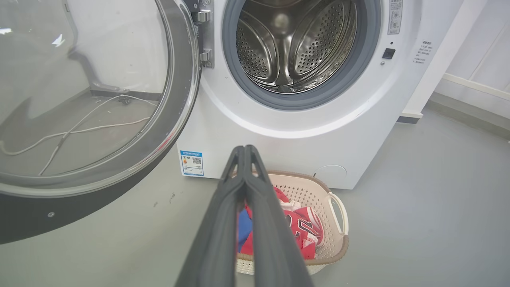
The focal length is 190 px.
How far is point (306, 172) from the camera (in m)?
0.645
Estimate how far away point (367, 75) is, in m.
0.465
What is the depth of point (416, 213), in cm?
66.7
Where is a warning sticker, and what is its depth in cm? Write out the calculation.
Position in the image: (190, 156)
Edge pixels: (181, 163), (202, 163)
Size in pixels = 202 − 181 = 21 px
True size ≈ 7.0 cm
Distance = focal length × true size ÷ size in pixels = 190 × 7.0 ÷ 21 = 63.3 cm
